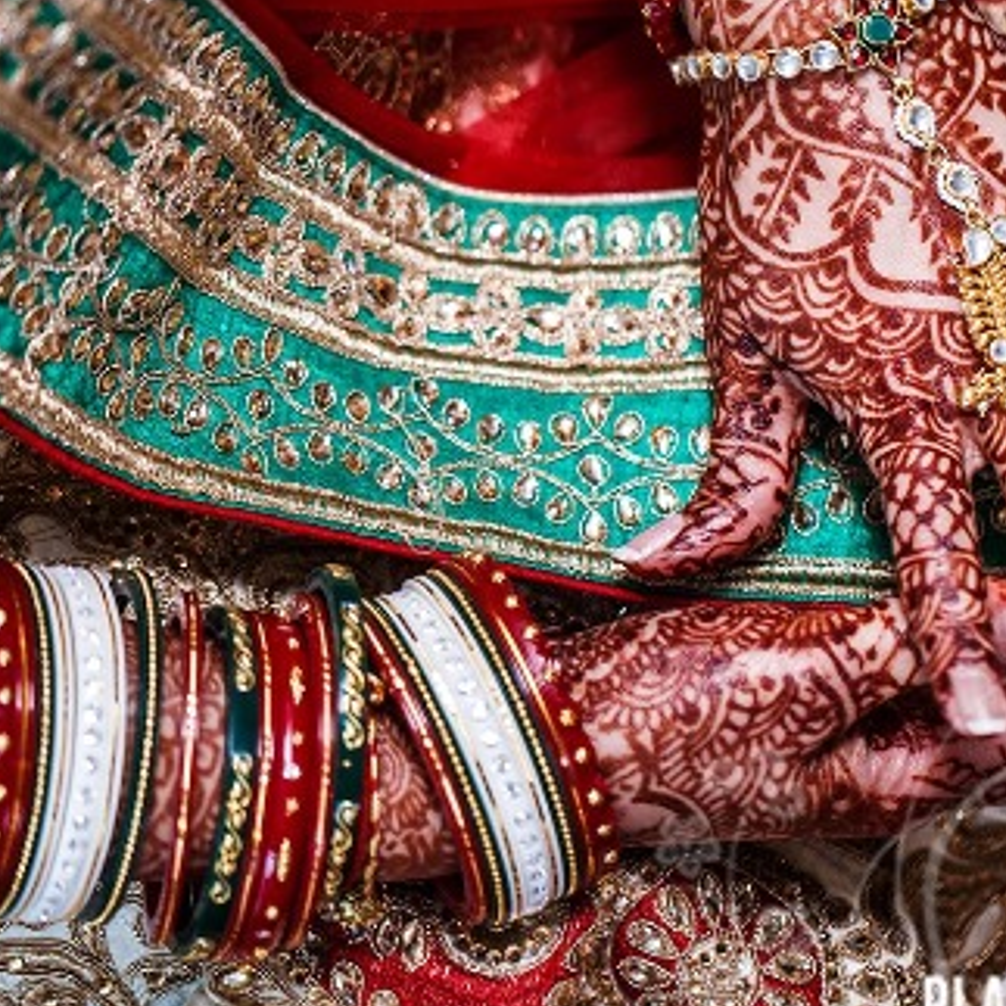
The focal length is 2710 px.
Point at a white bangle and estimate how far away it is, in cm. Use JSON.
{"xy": [76, 745], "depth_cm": 49.8}
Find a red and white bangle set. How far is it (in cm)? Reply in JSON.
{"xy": [269, 755], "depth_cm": 50.9}
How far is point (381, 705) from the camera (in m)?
0.53
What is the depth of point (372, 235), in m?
0.57
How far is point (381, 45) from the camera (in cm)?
60.3
